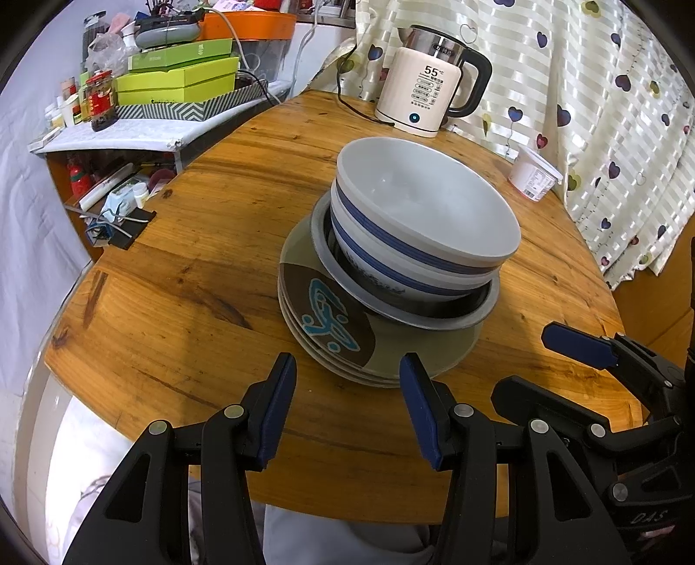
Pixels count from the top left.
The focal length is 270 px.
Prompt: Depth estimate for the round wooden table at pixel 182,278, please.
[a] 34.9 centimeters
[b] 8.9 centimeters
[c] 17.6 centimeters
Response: c

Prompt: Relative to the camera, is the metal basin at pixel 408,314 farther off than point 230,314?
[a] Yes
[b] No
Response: b

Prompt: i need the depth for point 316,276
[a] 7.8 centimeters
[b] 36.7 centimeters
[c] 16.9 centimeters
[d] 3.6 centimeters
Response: c

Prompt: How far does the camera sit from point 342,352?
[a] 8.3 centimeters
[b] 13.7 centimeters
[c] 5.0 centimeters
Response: b

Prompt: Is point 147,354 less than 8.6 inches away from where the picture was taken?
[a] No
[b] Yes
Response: b

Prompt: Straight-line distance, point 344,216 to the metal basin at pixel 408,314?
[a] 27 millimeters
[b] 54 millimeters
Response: b

